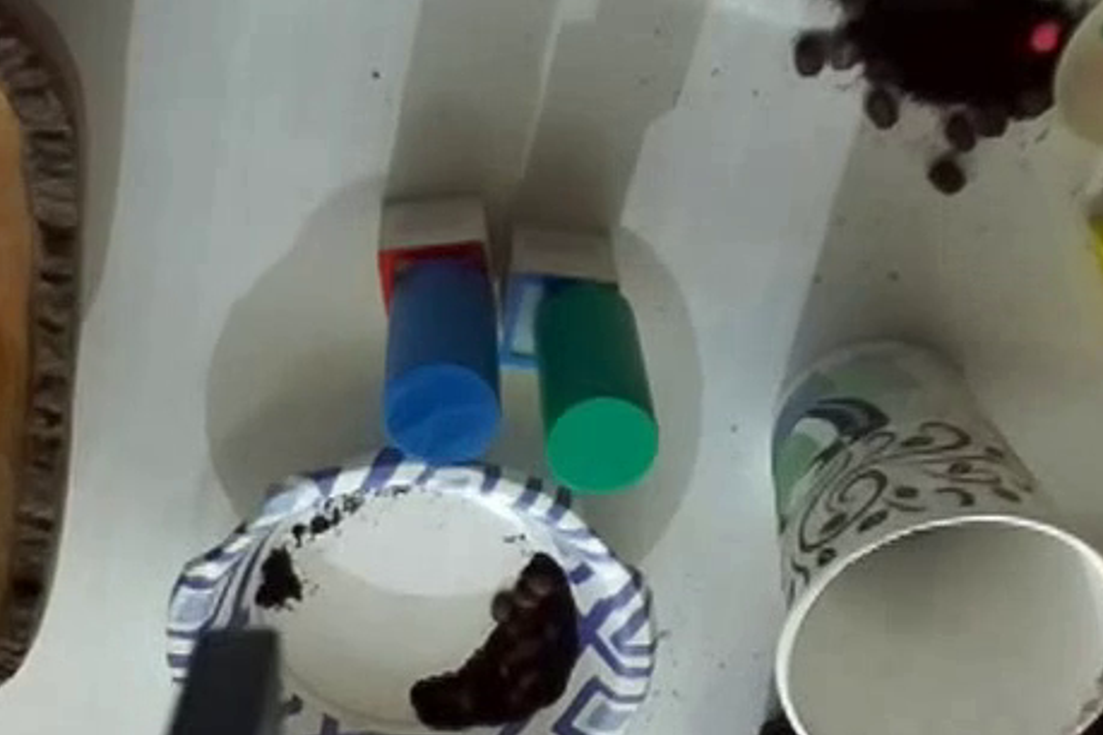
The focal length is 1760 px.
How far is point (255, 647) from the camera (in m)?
0.154
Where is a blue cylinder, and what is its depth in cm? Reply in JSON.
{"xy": [440, 325], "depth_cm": 44.2}
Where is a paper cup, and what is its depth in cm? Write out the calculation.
Pixel: (952, 642)
Endpoints: (777, 685), (1036, 481)
Apparent size = sqrt((1036 - 777)**2 + (685 - 481)**2) = 330 px
True size ~ 8.1 cm
Depth = focal length * true size / apparent size = 1760 * 8.1 / 330 = 43.2 cm
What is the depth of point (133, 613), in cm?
58.3
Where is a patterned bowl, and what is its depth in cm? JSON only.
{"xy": [376, 553], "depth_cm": 56.4}
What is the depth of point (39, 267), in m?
0.449
